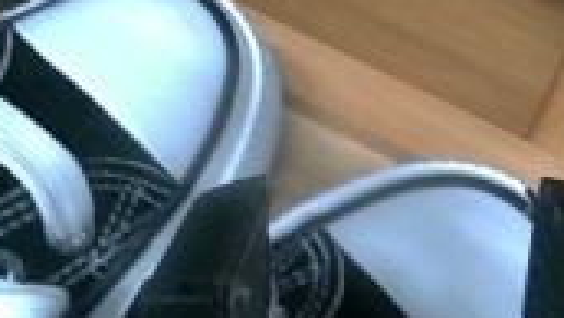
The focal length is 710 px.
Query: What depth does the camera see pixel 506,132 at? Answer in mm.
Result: 204 mm
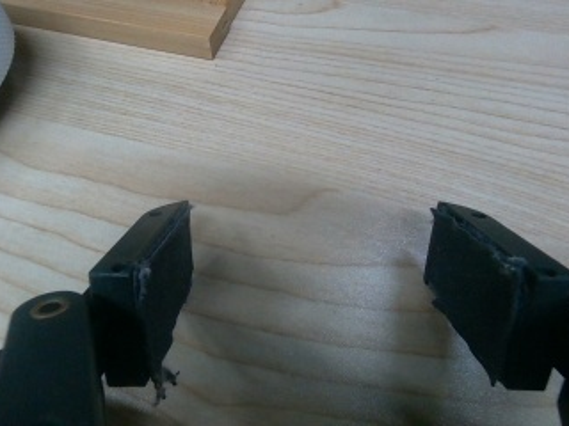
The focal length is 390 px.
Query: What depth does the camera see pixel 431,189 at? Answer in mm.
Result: 124 mm
